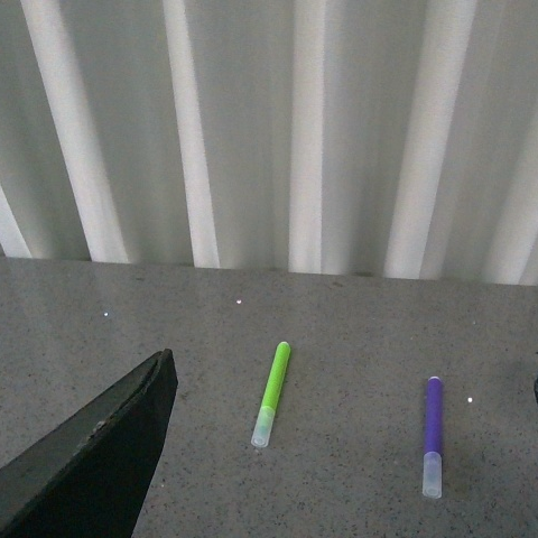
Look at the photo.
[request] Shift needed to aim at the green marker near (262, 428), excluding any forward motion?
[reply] left: 0.054 m; down: 0.267 m
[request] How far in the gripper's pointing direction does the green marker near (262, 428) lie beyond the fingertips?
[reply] 0.216 m
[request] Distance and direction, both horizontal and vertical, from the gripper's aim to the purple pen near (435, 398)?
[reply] right: 0.119 m; down: 0.270 m
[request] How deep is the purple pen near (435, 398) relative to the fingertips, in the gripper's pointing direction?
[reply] 0.257 m
